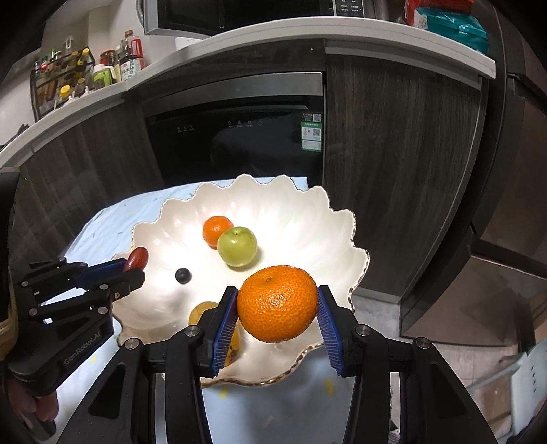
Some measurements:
**Relative to the bigger mandarin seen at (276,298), is the white scalloped bowl seen at (297,230) closer to or farther from the camera?**
farther

**Is the green apple narrower than 2cm or not? Yes or no?**
no

**With the gripper camera view in mind, would the bigger mandarin be wider than 6cm? Yes or no?**
no

**Direction in the image for moving the bigger mandarin to the white scalloped bowl seen at (297,230)? Answer up or down.**
up

**Seen from the wrist camera, is moving the white scalloped bowl seen at (297,230) toward the blueberry a move to the right or to the left?**
left

**How far should the white scalloped bowl seen at (297,230) move left/right, up/down and forward/back, in the camera's frame, to reach where the green apple seen at (238,245) is?**
left 6.9cm, down 1.8cm, back 4.2cm

**The bigger mandarin is where the blueberry has to end up. Which way does it move, left or right?**
right

**Would you say the bigger mandarin is farther from the viewer than the blueberry, or closer to the viewer?**
closer

